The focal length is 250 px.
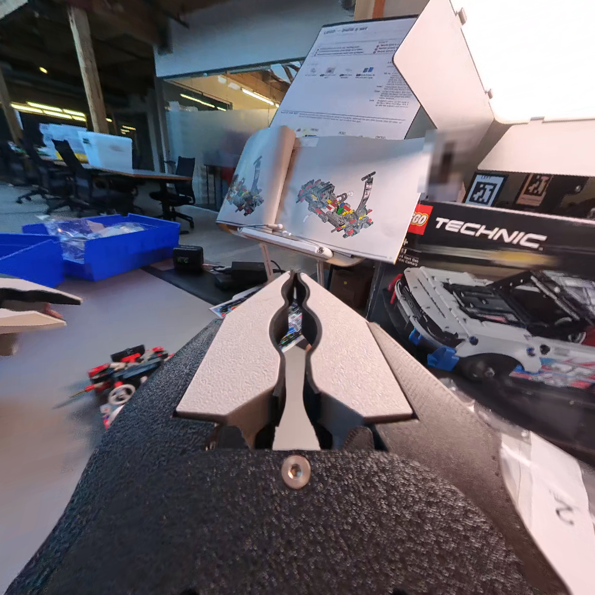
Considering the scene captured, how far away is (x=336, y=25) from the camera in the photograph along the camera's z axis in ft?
1.67

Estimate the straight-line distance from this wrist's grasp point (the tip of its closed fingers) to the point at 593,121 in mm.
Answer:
450

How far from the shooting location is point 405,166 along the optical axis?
380mm

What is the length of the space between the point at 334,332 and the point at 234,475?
54mm

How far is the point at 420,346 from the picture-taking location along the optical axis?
0.41 metres

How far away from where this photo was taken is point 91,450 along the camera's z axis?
25.9 centimetres

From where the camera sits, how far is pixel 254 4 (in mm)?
3489

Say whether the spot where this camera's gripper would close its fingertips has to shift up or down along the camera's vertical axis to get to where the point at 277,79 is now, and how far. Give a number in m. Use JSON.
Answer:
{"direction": "up", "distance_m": 3.833}

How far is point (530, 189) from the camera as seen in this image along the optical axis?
42.16 inches

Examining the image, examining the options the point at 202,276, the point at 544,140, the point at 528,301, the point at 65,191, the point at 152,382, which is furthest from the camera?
the point at 65,191

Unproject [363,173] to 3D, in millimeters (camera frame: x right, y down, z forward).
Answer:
(108, -206, 413)

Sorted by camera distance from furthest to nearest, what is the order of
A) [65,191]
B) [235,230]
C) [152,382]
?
1. [65,191]
2. [235,230]
3. [152,382]

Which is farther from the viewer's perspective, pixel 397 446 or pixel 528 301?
pixel 528 301

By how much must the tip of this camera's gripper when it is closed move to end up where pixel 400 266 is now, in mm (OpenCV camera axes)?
(165, -36, 246)

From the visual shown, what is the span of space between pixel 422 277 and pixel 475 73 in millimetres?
260

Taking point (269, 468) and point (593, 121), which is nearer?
point (269, 468)

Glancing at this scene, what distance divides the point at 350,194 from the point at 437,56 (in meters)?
0.18

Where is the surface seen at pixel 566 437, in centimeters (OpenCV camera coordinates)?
(32.3, 16.8, 30.0)

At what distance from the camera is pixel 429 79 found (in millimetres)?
284

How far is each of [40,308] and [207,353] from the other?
0.34 meters

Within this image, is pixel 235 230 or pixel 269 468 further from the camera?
pixel 235 230

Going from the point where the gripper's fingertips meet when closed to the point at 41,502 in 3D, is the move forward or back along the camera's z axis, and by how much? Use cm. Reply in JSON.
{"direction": "forward", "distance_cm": 6.4}

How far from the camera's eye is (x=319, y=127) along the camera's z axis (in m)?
0.47

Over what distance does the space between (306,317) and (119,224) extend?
0.86 m

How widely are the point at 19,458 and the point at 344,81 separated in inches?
27.77

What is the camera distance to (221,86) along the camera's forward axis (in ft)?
15.77

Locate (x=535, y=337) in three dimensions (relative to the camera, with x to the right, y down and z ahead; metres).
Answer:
(0.284, 0.048, 0.298)
